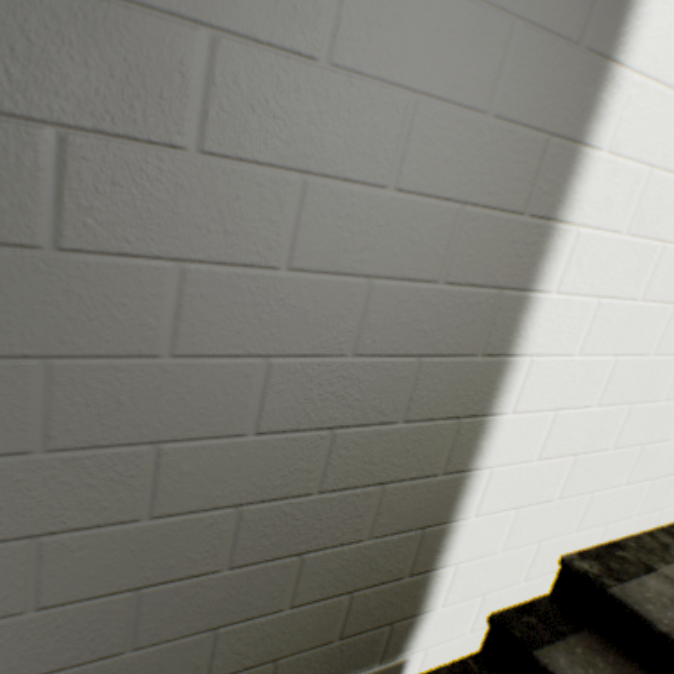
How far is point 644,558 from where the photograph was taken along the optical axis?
2.23 m

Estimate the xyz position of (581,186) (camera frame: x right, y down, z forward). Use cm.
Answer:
(55, -34, 144)

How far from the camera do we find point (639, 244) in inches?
65.7

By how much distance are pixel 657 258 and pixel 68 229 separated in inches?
62.2

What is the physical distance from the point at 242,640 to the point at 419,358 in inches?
31.2

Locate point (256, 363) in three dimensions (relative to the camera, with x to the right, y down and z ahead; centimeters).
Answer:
(-16, 5, 107)

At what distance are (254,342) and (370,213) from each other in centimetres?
32

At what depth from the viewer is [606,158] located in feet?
4.79

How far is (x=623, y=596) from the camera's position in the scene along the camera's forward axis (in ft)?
6.43

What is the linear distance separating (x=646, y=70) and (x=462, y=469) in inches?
40.0

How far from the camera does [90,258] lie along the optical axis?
2.70 feet

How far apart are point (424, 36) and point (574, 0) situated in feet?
1.23

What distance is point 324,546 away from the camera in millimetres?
1360

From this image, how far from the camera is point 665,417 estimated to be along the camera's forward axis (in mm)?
2171

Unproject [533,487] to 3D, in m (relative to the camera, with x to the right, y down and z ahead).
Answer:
(0.59, 0.47, 1.83)

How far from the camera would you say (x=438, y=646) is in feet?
6.10

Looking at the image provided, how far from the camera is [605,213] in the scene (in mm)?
1533

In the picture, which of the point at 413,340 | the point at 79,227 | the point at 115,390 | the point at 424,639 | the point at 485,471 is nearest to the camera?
the point at 79,227

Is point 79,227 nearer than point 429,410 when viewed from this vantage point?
Yes

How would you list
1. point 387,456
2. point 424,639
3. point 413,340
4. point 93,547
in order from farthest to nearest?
1. point 424,639
2. point 387,456
3. point 413,340
4. point 93,547

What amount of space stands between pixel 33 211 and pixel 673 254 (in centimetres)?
170

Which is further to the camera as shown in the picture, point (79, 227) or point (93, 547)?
point (93, 547)

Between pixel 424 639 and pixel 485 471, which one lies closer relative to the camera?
pixel 485 471
